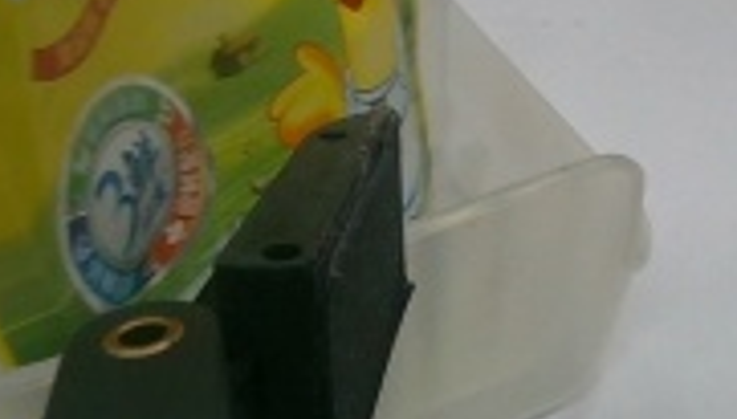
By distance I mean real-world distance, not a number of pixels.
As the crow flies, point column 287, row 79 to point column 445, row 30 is 8.8 centimetres.
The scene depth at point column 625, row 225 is 17.0 centimetres.
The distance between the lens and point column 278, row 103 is 19.1 centimetres.
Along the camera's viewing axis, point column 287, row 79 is 19.0 centimetres out.
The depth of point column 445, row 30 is 26.5 centimetres.
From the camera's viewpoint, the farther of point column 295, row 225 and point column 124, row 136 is point column 124, row 136.
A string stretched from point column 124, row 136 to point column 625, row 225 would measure 9.4 centimetres.
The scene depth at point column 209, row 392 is 6.6 centimetres.
